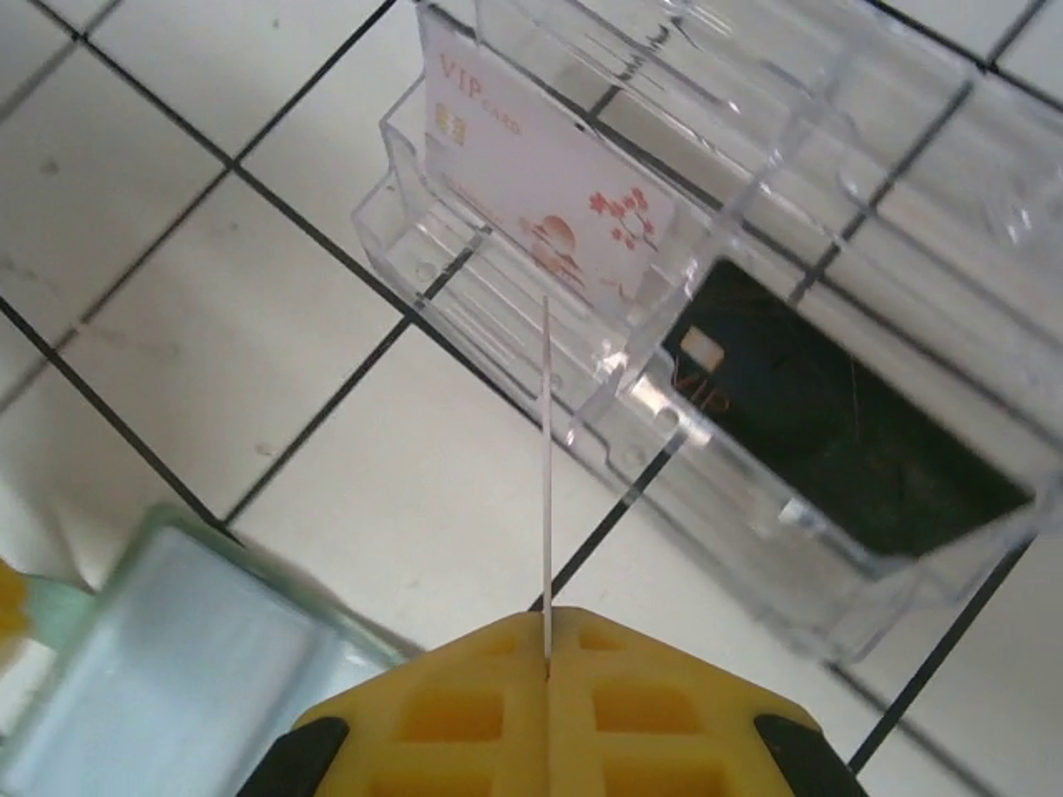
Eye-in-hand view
Input: Which way, left or right, should the pale VIP card at pixel (548, 210) be dragged across the image to reach the black card at pixel (837, 442)?
A) left B) right
Output: B
Input: In the camera image, is the black card at pixel (837, 442) up or down from the pale VIP card at pixel (548, 210)?
A) up B) down
Output: B
